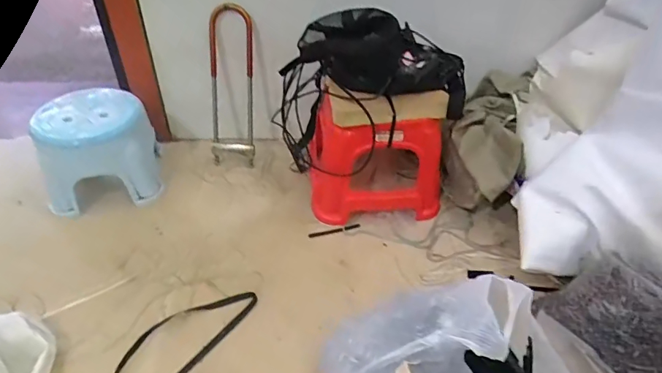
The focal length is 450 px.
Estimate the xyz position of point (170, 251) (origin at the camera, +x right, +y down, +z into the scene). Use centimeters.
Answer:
(-35.6, 14.3, 98.9)

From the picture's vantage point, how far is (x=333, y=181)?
1.003 meters

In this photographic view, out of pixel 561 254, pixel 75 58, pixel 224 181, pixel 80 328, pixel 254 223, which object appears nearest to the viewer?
pixel 80 328

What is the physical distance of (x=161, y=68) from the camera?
1148 millimetres

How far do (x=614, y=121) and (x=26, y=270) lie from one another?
4.343 ft

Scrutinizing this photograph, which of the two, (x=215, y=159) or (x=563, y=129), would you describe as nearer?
(x=563, y=129)

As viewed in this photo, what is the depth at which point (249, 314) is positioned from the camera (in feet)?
2.839

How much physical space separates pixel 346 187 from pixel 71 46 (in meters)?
1.715

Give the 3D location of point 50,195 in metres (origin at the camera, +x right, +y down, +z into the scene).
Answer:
(-0.641, 0.021, 1.018)

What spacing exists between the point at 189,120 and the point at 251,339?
2.222 feet

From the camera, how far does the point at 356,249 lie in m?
0.998

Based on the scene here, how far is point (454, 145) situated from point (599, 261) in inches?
15.87

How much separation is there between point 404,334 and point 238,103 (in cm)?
84.2

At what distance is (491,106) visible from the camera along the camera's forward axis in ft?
3.797

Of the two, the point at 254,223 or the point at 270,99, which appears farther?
the point at 270,99

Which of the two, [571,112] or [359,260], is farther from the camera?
[571,112]

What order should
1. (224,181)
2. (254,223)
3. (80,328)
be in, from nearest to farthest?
(80,328) < (254,223) < (224,181)

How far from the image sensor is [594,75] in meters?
1.088

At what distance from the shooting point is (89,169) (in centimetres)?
101.3

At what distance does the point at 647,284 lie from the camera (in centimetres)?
74.1

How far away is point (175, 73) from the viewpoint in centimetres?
114.5

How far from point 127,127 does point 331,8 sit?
557 millimetres

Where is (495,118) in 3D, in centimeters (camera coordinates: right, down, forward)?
(41.5, -17.2, 112.3)
